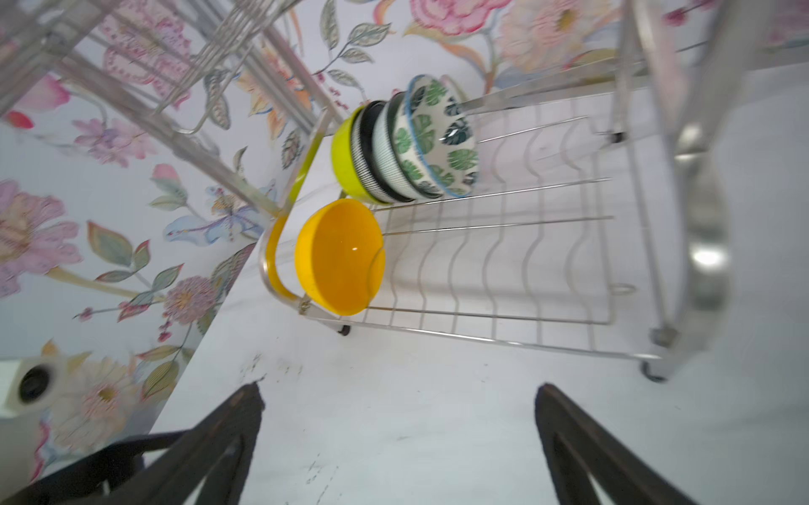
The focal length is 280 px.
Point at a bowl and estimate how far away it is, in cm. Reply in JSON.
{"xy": [338, 248], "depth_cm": 30.2}
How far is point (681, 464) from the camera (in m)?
0.188
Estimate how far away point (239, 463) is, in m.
0.084
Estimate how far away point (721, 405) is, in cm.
19.1
